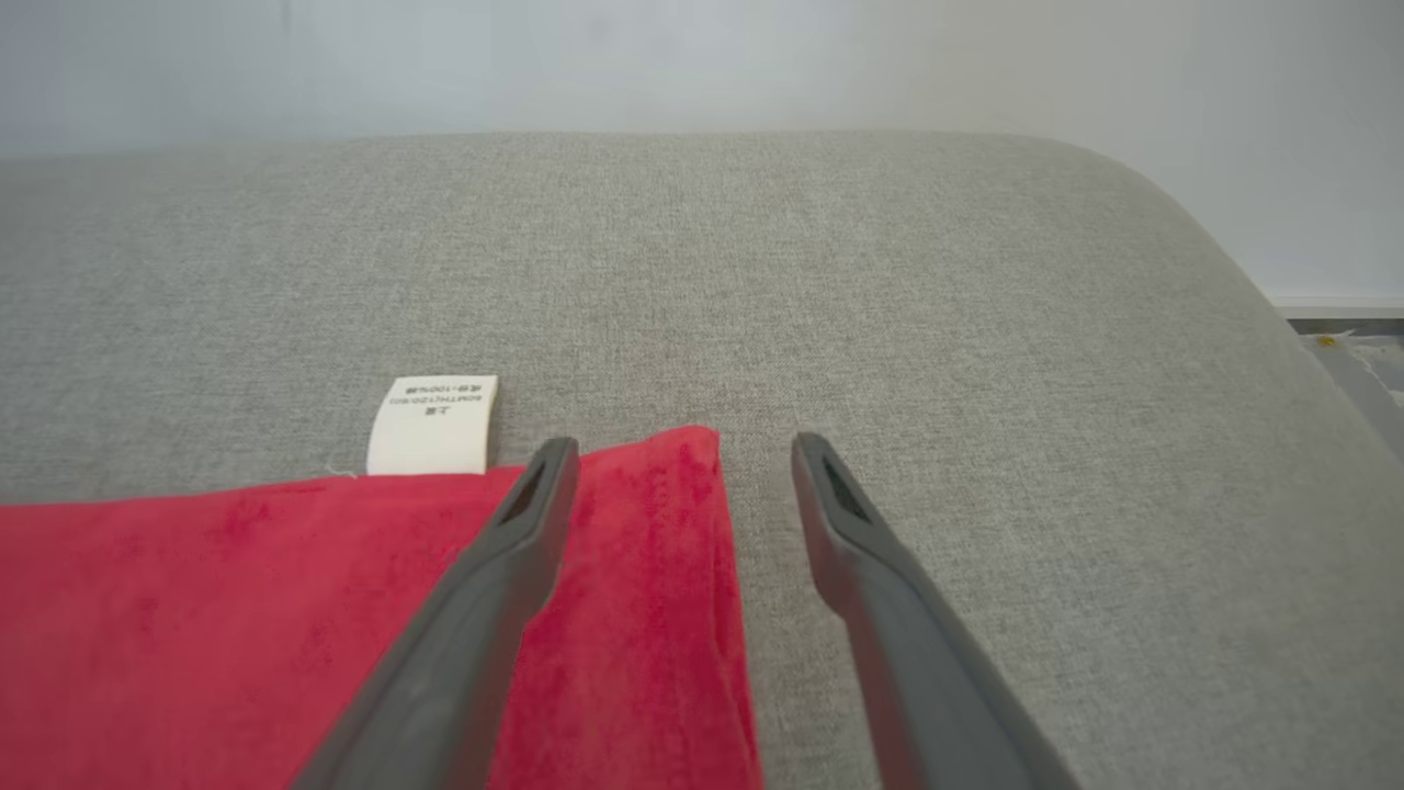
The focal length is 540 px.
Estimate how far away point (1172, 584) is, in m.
0.135
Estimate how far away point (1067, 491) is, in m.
0.147
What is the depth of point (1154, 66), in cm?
36.9
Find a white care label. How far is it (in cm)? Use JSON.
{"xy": [436, 407], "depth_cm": 13.8}
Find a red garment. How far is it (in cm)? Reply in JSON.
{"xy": [206, 610], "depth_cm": 10.7}
